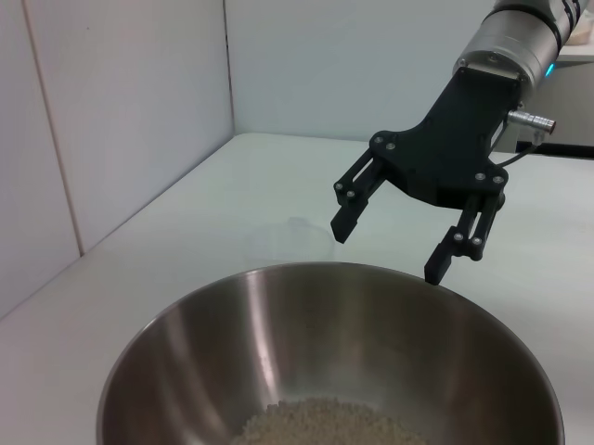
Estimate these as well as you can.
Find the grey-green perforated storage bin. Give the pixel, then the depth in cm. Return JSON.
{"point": null, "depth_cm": null}

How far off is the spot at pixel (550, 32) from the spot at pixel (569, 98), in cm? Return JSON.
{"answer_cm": 142.9}

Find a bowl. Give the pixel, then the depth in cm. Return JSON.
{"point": [278, 351], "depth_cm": 39.8}

